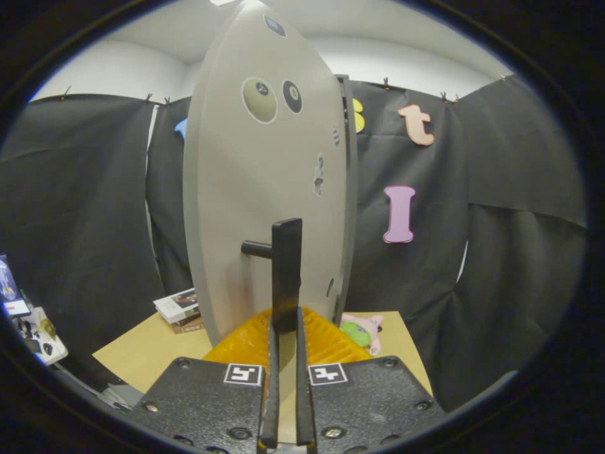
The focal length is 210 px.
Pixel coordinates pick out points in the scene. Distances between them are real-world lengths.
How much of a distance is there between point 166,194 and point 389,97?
134.0 cm

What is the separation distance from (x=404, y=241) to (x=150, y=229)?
4.581 ft

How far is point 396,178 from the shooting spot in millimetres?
845

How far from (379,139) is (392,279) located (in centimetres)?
76.1

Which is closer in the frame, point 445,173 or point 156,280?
point 445,173

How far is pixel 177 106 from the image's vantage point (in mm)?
893

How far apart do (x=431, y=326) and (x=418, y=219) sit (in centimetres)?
75.4

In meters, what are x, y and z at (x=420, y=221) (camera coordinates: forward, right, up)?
(0.855, 0.550, 0.034)

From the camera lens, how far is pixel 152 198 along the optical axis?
98.1cm

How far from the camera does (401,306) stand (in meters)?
0.94

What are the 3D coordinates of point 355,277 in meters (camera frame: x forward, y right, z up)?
(0.945, 0.257, -0.276)

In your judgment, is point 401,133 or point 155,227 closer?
point 401,133

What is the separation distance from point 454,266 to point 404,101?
0.98m

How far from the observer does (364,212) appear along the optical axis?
891 mm

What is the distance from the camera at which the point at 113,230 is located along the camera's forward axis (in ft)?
2.47

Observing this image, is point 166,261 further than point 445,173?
Yes

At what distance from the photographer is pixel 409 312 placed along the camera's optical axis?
3.075 ft

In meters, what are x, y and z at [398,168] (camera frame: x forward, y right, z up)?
(0.835, 0.440, 0.308)

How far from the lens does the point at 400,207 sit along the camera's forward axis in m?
0.86

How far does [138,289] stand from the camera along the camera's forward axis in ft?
2.85

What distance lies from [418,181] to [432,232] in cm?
28.5
